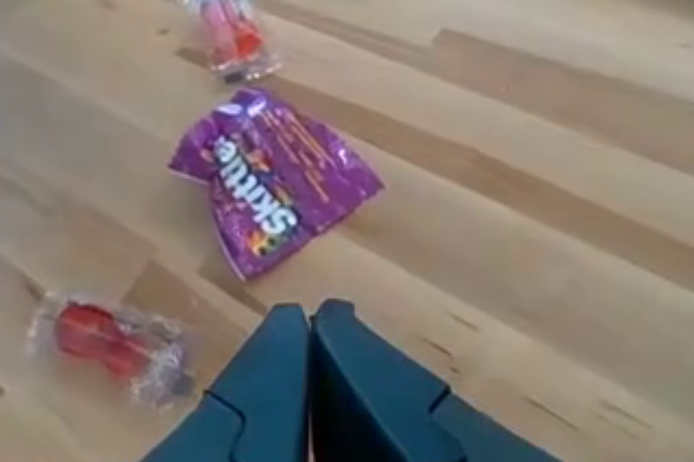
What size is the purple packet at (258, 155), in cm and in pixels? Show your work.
Real size ≈ 7.6 cm
Edge pixels: (222, 102), (315, 237)
Size in the image = √((315 - 222)² + (237 - 102)²) = 164 px
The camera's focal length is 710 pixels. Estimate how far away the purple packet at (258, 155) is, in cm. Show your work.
Distance from the camera = focal length × real size / size in the image = 710 × 7.6 / 164 = 32.9 cm
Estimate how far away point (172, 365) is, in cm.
28.9
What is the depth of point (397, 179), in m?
0.301
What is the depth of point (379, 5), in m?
0.349
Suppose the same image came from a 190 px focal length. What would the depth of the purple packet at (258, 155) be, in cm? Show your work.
Distance from the camera = focal length × real size / size in the image = 190 × 7.6 / 164 = 8.8 cm
